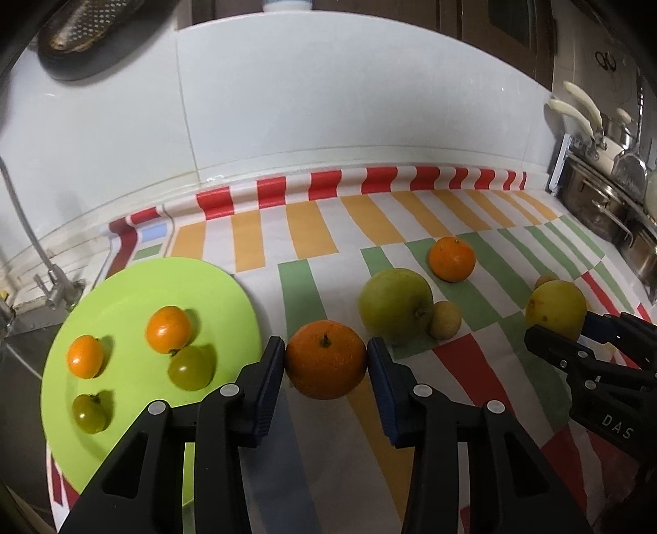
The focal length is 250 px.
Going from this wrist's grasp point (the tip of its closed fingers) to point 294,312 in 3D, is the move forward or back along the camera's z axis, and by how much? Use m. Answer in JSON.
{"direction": "forward", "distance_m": 0.055}

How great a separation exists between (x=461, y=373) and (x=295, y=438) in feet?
0.377

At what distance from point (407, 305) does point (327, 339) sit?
57 millimetres

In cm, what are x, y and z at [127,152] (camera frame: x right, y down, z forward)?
(-23.9, -15.3, 20.6)

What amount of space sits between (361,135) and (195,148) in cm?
20.6

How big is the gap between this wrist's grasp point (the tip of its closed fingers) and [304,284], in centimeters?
8.3

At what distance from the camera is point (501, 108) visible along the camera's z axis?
274mm

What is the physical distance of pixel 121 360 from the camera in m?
0.142

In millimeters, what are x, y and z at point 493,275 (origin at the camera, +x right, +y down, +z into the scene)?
(167, -4, 211)

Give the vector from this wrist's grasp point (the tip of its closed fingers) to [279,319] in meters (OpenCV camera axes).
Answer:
(-0.033, -0.005, 0.051)

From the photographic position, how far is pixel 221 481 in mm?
40

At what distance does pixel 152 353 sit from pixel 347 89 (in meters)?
0.330

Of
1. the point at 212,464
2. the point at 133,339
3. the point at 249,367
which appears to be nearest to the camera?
the point at 212,464

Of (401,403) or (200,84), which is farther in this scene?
(200,84)

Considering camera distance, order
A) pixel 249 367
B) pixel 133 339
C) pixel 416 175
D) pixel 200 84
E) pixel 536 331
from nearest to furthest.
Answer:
pixel 249 367
pixel 536 331
pixel 133 339
pixel 200 84
pixel 416 175

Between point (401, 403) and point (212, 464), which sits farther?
point (401, 403)

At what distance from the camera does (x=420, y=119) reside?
27.9 cm

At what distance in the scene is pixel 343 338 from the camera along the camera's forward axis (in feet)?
0.363

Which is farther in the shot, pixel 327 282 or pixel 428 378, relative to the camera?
pixel 327 282

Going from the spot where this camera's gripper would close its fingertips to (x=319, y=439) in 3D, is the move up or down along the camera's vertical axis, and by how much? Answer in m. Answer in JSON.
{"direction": "down", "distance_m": 0.055}

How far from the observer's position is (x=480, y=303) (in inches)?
7.36

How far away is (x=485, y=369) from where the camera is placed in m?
0.144

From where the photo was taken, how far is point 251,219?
27.9 centimetres

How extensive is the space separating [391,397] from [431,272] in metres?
0.163

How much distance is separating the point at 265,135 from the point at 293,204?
93mm

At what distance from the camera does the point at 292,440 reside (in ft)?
0.394

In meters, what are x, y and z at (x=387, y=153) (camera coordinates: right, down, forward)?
(0.083, -0.171, 0.305)
